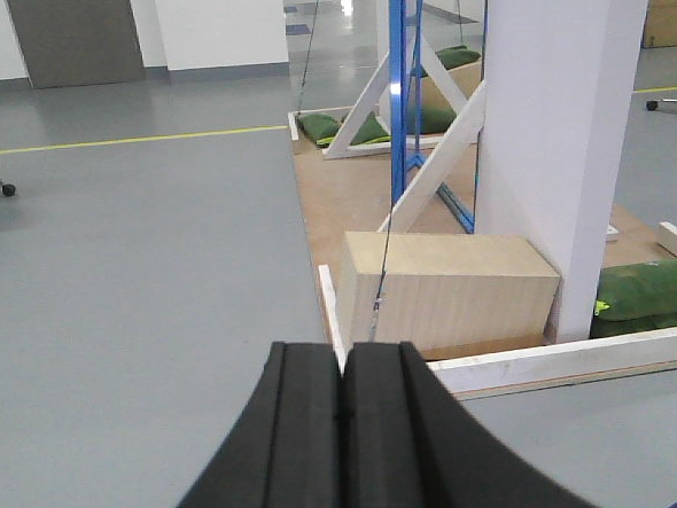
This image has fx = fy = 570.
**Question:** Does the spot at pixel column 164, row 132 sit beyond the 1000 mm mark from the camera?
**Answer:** yes

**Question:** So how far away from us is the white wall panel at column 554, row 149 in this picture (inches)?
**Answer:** 52 in

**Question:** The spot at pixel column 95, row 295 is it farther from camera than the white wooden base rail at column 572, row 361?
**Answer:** yes

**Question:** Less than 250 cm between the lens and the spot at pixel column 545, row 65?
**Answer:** yes

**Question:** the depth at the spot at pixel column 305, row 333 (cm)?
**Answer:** 165 cm

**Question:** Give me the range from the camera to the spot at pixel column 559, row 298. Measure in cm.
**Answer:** 138 cm

